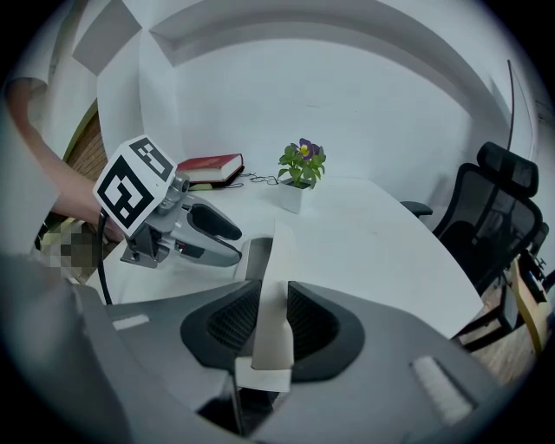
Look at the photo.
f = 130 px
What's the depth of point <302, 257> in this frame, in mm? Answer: 196 millimetres
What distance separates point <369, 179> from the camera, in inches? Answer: 19.6 inches
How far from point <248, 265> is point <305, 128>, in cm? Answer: 49.9 centimetres
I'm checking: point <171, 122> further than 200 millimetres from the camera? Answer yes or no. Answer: Yes
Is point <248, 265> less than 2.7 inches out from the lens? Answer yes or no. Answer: No
